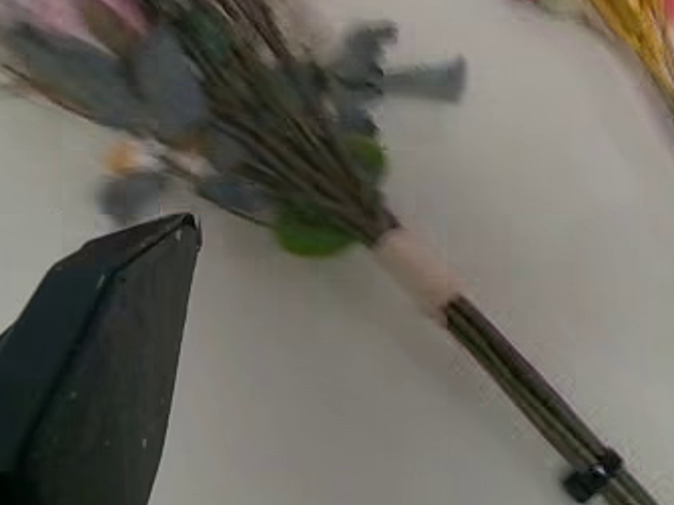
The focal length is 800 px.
camera-to-point at (231, 3) distance = 23 centimeters.
the point at (53, 369) z distance from camera = 7 centimeters.
further back: the point at (173, 265) or the point at (564, 429) = The point at (564, 429).
